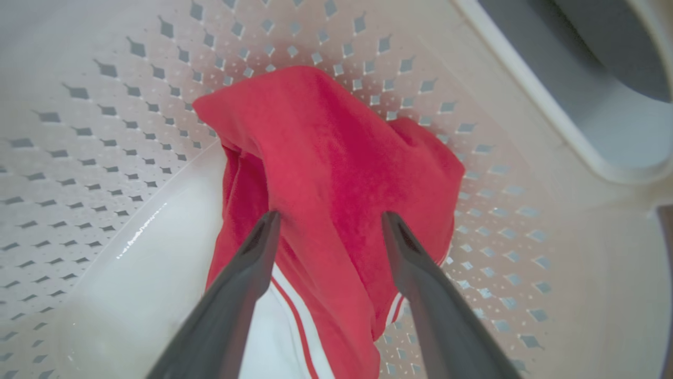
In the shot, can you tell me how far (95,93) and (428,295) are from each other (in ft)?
0.551

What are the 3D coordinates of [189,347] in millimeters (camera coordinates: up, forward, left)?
(-33, 56, 33)

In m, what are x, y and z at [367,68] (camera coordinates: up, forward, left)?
(0.065, 0.125, -0.015)

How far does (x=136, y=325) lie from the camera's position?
0.637 ft

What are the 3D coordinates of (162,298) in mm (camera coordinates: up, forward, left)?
(-77, 198, 139)

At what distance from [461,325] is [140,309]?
237mm

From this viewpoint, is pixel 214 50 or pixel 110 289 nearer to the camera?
pixel 214 50

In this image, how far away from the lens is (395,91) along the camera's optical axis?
126 mm

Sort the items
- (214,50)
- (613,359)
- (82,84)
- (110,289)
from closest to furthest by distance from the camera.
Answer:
(613,359) → (82,84) → (214,50) → (110,289)

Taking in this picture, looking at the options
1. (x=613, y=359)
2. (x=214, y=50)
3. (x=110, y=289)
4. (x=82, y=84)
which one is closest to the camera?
(x=613, y=359)

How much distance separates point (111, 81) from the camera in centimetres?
11.8

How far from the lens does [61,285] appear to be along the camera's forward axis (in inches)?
6.97

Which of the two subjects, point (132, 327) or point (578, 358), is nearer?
point (578, 358)

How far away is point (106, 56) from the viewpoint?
10.7 cm

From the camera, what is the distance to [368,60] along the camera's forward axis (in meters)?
0.121

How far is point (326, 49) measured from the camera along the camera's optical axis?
0.127 metres

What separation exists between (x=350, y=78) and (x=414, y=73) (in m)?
0.037

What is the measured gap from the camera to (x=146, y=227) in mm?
191

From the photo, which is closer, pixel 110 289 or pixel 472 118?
pixel 472 118

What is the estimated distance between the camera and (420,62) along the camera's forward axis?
0.106 m

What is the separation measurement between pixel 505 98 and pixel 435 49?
0.107ft

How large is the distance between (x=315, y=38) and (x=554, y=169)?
0.396 ft

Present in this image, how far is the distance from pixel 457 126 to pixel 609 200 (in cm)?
6.3
